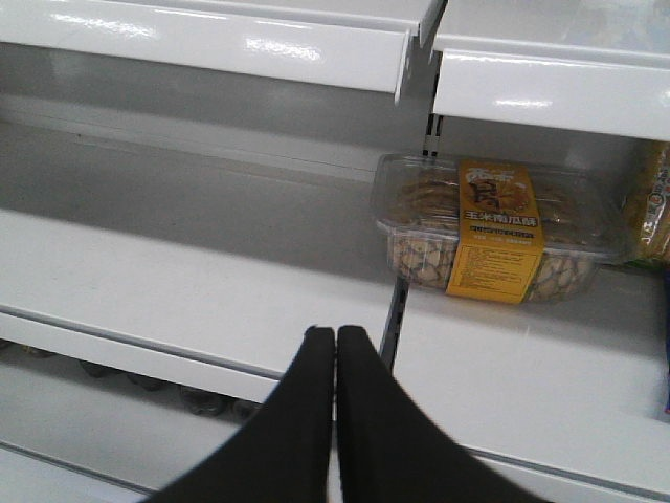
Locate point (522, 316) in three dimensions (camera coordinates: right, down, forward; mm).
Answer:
(183, 83, 511)

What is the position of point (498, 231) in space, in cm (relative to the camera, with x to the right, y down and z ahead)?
(14.7, -0.2, 46.9)

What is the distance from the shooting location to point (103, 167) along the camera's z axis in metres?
0.74

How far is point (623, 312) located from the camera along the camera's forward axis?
0.52 meters

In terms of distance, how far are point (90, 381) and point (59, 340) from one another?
345 mm

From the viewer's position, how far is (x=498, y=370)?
457 millimetres

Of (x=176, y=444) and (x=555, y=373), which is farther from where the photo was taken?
(x=176, y=444)

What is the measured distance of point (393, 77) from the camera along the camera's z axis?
261mm

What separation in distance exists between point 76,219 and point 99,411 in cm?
30.5

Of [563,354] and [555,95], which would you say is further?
[563,354]

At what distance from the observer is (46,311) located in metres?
0.51

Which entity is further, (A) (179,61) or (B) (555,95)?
(A) (179,61)

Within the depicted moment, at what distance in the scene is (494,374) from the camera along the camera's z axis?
45.2 centimetres

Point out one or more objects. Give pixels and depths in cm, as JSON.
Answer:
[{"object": "yellow label", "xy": [497, 231], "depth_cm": 46.9}]

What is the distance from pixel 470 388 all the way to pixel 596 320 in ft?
0.54

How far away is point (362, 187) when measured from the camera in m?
0.70

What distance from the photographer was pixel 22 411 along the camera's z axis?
76.3cm

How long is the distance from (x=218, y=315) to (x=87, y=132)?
47.7 centimetres
